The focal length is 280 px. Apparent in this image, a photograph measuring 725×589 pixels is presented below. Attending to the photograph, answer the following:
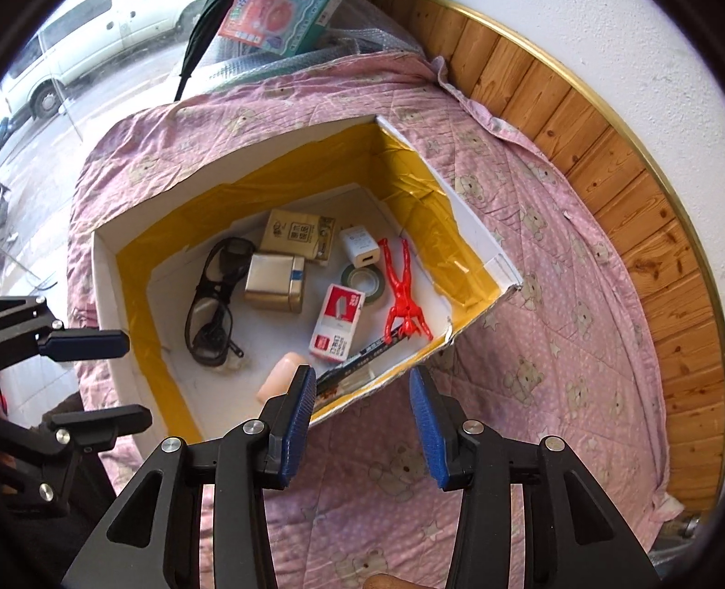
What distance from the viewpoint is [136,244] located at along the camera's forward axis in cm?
21.2

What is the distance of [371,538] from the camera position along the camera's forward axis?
0.702ft

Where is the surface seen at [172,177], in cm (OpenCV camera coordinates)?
(-28.5, -17.8, 33.0)

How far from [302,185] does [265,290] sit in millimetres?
135

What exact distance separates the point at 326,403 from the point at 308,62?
0.65 metres

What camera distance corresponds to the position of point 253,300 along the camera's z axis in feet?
0.83

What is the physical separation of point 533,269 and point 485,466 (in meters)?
0.39

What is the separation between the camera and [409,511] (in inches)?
9.09

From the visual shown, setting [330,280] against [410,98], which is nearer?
[330,280]

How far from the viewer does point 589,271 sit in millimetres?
385

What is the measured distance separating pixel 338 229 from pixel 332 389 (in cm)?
18.3

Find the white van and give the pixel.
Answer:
[88, 50]

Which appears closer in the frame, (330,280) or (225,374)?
(225,374)

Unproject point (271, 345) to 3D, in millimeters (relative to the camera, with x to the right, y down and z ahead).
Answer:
(-92, 51, 275)

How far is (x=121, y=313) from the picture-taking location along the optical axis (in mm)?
172

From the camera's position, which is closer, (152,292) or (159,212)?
(159,212)

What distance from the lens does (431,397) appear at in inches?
3.66

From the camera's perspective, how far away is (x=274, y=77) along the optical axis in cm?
44.6
